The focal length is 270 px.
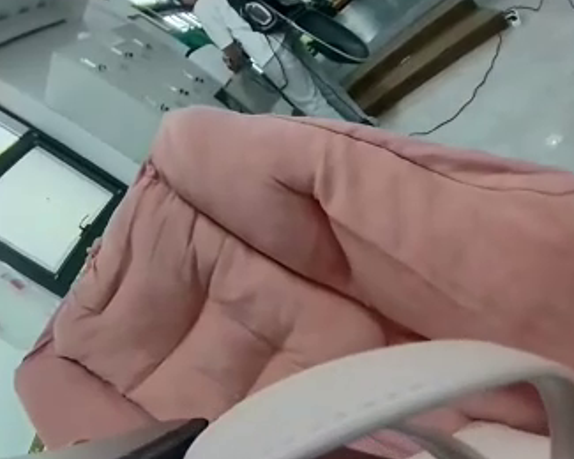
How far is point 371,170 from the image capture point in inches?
11.48

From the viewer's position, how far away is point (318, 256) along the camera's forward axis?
374 millimetres

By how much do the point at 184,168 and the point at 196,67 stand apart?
2067 mm

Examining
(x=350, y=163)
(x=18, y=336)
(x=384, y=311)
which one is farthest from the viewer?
(x=18, y=336)

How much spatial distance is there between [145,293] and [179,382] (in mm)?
163

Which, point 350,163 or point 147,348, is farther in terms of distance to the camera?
point 147,348

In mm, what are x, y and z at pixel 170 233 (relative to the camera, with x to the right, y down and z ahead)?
(-190, 2, 419)

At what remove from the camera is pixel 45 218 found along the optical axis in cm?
133.8

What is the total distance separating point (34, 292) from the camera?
747mm

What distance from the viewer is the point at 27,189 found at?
1.32 m

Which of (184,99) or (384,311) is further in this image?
(184,99)

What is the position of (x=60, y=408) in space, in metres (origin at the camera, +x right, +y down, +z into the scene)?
(-0.369, 0.291, 0.275)

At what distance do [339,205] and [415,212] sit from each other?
0.278 feet

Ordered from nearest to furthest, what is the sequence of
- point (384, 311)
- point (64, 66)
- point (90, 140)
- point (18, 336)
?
point (384, 311)
point (18, 336)
point (64, 66)
point (90, 140)

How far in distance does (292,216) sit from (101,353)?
391 mm

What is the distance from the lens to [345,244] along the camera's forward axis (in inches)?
13.25

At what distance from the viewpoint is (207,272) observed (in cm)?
42.2

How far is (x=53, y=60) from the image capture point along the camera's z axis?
1.17 m

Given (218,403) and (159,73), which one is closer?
(218,403)

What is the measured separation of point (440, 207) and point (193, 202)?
356 mm

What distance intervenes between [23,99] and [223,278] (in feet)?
7.21

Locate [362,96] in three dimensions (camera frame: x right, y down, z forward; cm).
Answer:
(61.2, -103.6, 212.6)

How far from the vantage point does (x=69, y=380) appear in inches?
12.54
